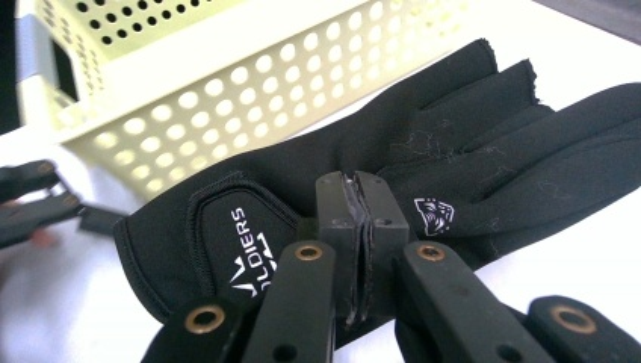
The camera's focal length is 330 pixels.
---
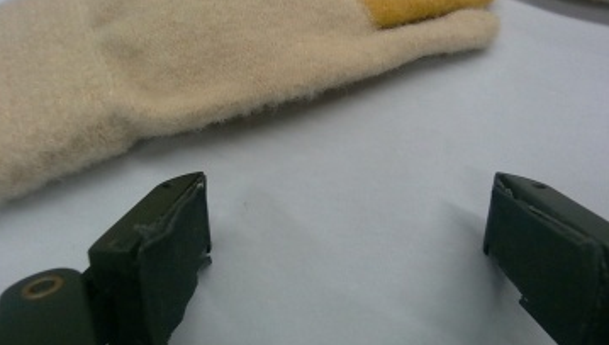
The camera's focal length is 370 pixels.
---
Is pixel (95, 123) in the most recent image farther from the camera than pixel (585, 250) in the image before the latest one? No.
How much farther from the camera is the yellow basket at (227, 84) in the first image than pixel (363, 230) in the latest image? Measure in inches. 2.7 inches.
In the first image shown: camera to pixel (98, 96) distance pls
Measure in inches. 10.1 inches.
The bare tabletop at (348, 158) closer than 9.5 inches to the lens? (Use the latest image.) Yes.
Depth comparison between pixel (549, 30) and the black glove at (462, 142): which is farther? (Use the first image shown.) Pixel (549, 30).
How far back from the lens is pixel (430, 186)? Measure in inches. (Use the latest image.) 4.5 inches.
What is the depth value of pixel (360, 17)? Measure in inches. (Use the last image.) 5.0 inches.
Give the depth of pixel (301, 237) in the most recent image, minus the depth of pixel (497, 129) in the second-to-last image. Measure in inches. -3.8 inches.
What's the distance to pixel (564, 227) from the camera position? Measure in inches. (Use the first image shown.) 6.7 inches.
